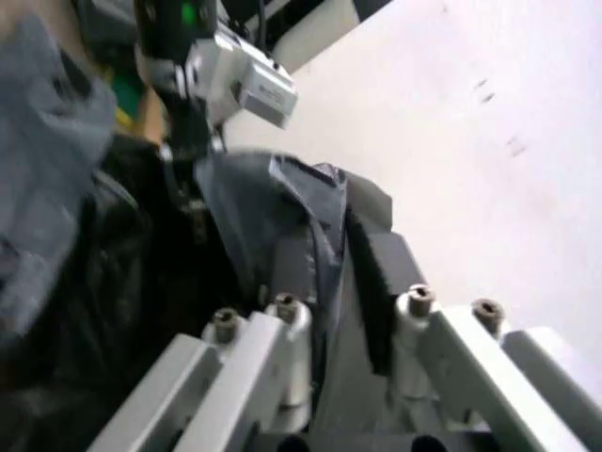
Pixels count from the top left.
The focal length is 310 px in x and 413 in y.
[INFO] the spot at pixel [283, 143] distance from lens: 71.3 centimetres
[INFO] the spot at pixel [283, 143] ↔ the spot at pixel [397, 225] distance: 31.7 centimetres
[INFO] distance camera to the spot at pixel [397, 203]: 53.1 centimetres
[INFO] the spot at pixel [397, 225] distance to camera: 51.7 centimetres
